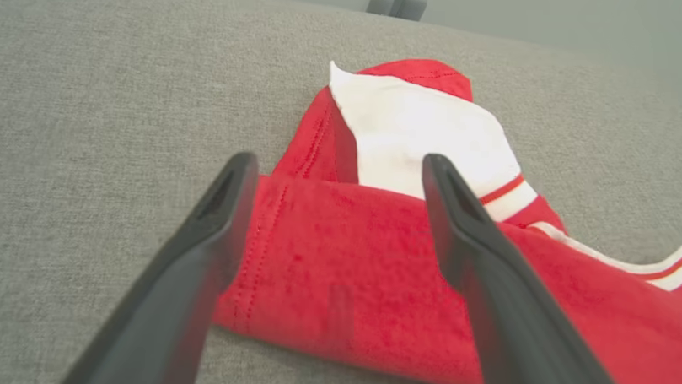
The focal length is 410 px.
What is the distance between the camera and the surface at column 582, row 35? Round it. 81 centimeters.
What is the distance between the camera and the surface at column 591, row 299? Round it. 16 centimeters.
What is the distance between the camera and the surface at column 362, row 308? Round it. 15 centimeters.
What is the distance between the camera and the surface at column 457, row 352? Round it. 15 centimeters.
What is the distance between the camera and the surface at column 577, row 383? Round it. 6 centimeters.
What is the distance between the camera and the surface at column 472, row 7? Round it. 71 centimeters.
